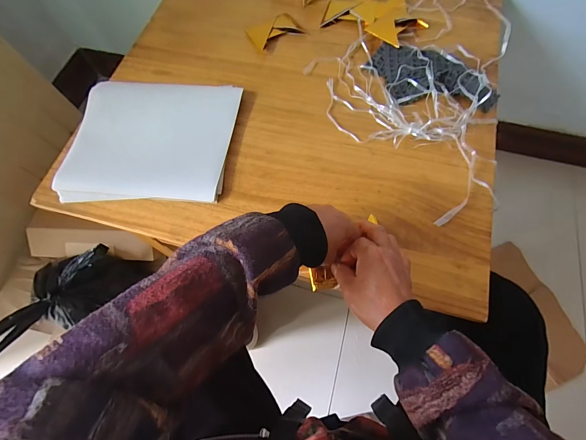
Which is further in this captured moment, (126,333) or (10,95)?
(10,95)

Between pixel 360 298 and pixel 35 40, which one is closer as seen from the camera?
pixel 360 298

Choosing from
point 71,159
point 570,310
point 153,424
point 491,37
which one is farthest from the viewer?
point 570,310

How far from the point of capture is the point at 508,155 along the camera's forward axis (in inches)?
38.47

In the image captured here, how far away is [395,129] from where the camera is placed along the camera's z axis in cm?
48.7

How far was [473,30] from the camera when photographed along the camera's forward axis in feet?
1.884

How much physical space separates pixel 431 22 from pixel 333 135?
0.308 metres

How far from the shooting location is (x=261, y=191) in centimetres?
47.3

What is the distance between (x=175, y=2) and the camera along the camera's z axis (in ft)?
2.116

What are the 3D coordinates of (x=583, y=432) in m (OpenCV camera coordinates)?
(0.653, 0.477, 0.695)

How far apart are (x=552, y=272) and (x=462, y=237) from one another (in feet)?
2.158

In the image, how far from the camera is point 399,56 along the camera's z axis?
1.773 ft

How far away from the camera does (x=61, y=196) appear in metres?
0.476

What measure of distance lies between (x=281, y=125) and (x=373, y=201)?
201 mm

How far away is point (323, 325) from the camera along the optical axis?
83.2cm

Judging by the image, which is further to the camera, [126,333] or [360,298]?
[360,298]

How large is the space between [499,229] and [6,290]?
1447 mm

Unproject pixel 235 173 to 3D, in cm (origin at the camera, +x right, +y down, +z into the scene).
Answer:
(-8.9, -7.2, 48.7)

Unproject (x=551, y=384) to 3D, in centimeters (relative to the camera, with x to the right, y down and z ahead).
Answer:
(61.2, 39.0, 73.3)

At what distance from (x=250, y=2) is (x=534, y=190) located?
0.925 m

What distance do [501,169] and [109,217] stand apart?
106.4 centimetres

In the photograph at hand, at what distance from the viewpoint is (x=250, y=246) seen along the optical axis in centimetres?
25.3

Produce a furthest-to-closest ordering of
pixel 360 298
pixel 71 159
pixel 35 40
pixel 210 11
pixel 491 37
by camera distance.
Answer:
pixel 35 40, pixel 210 11, pixel 491 37, pixel 71 159, pixel 360 298
